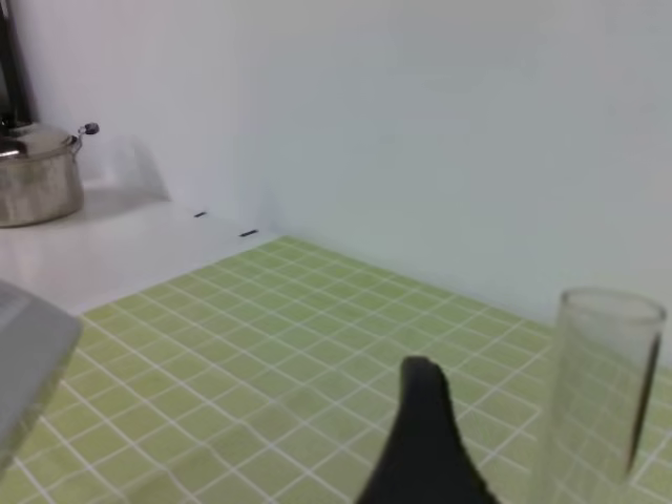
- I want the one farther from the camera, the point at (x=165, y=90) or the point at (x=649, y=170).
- The point at (x=165, y=90), I'd say.
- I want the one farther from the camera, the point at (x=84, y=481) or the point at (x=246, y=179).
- The point at (x=246, y=179), I'd say.
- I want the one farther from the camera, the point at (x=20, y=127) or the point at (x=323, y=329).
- The point at (x=20, y=127), I'd say.
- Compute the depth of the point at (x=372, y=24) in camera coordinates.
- It's roughly 737 mm from the lens.
